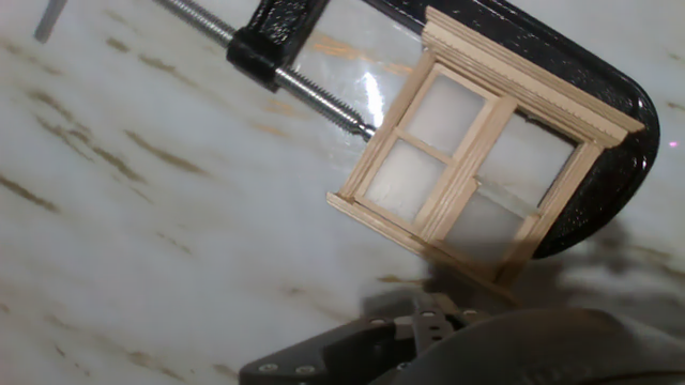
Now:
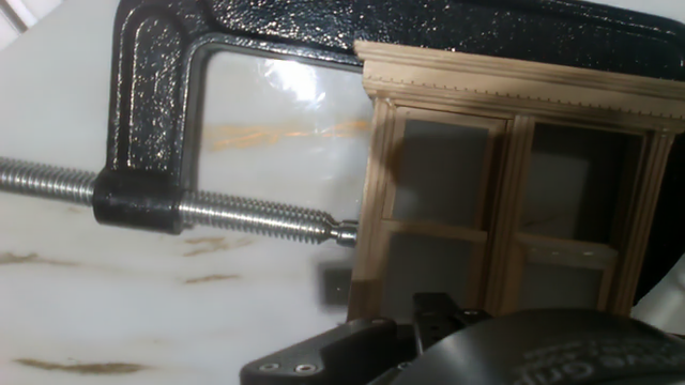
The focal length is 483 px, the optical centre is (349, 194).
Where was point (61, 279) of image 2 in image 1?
[181, 89]
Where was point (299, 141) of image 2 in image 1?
[366, 64]
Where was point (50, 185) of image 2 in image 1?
[209, 24]
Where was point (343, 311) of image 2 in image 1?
[344, 188]
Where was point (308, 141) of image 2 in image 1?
[372, 67]
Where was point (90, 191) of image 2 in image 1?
[230, 37]
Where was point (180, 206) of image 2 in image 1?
[277, 69]
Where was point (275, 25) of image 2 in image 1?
out of view
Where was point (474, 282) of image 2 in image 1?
[438, 193]
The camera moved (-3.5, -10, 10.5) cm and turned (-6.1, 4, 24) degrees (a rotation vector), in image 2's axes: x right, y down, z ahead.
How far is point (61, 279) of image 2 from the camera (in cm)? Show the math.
Match in image 1: (181, 89)
Lens distortion: small
Corrected for the turn = (181, 89) rotated by (6.1, -4, -24) degrees = (98, 121)
Disparity in y = 121 - 279 = -158 px
Pixels from centre = 121 - 194 = -73 px
Depth = (focal length * move down - pixels from centre * move ahead) / disparity = (483 * (-10) - (-73) * 10.5) / (-158) = (-4830 - (-766.5)) / (-158) = -4063.5 / (-158) = 25.7 cm
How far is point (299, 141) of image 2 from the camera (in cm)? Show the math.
Match in image 1: (366, 64)
Lens distortion: small
Corrected for the turn = (366, 64) rotated by (6.1, -4, -24) degrees = (266, 20)
Disparity in y = 20 - 141 = -121 px
Pixels from centre = 20 - 194 = -174 px
Depth = (focal length * move down - pixels from centre * move ahead) / disparity = (483 * (-10) - (-174) * 10.5) / (-121) = (-4830 - (-1827)) / (-121) = -3003 / (-121) = 24.8 cm
